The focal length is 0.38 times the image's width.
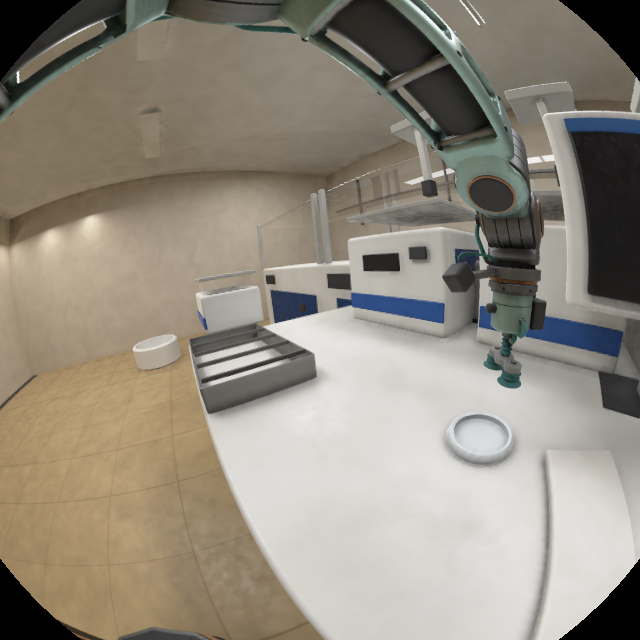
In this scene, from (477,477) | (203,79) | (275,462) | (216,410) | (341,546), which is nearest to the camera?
(341,546)

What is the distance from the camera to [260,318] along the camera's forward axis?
142.4cm

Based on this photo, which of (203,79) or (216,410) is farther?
(203,79)

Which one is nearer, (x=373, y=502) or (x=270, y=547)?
(x=270, y=547)

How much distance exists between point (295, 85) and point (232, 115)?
3.154 ft

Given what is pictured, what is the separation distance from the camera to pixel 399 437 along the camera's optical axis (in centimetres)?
39.2

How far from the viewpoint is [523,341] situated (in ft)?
1.942

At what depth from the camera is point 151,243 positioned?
3.543 meters

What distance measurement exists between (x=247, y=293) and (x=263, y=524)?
1.247 meters

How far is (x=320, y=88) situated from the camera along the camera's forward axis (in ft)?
6.240

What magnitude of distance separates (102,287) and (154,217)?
5.371 ft

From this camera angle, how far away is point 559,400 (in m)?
0.340

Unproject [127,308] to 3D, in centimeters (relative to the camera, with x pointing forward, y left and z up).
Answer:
(346.7, 357.5, 21.4)

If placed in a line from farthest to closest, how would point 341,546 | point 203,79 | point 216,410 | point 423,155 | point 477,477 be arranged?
point 203,79 → point 423,155 → point 216,410 → point 477,477 → point 341,546

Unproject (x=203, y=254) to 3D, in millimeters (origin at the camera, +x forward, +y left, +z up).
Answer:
(4153, 2247, 1263)

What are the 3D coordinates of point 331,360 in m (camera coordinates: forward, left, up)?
(0.774, -0.037, -0.132)

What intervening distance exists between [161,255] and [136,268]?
21.63 inches

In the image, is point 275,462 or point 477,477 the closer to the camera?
point 477,477

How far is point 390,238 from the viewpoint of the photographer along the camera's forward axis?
3.109 feet

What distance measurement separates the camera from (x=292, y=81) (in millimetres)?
1723

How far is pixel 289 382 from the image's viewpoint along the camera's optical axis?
622 millimetres

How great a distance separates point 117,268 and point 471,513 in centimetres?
509.9

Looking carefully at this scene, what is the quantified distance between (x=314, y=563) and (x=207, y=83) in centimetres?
327.8
